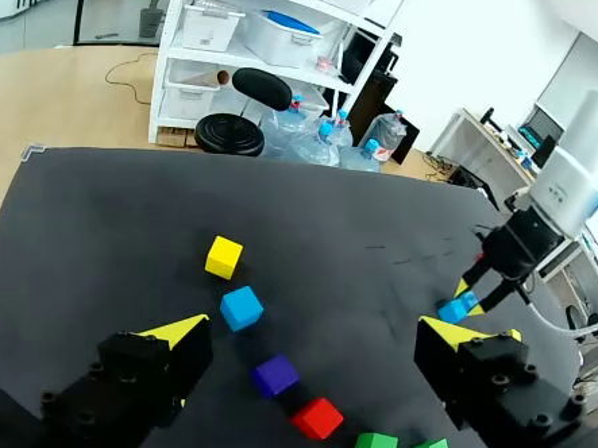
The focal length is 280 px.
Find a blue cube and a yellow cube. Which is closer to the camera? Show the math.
Blue cube: at (240, 308), depth ≈ 24.7 cm
Yellow cube: at (223, 257), depth ≈ 27.6 cm
Comparison: 24.7 < 27.6
Answer: blue cube
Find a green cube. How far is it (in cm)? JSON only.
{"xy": [375, 447], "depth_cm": 19.6}
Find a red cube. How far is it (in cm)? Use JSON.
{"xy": [319, 418], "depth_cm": 20.2}
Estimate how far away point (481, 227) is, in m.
0.667
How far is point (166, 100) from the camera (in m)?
1.253
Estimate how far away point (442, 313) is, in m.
0.384
